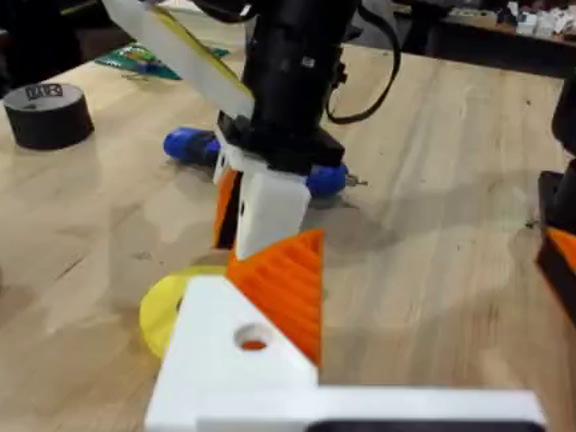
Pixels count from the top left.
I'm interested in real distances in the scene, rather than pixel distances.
Compute the norm of the vector from pixel (188, 42) to pixel (64, 166). Answer: about 34.2cm
the depth at pixel (188, 42)? Answer: about 26.8cm
what is distance of pixel (162, 124) to the camera Answer: about 64.2cm
hey which is further back, pixel (356, 246) or pixel (348, 348) Answer: pixel (356, 246)
Along the viewing direction, how far away is pixel (236, 358)? Answer: about 12.5cm
Let me know the depth of pixel (64, 166). Answer: about 54.9cm
